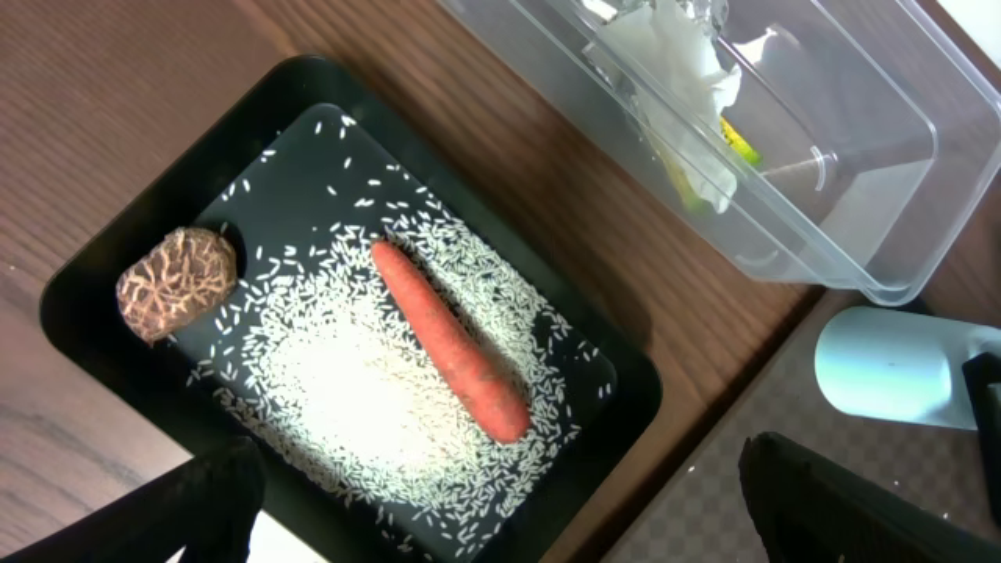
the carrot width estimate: 0.023 m.
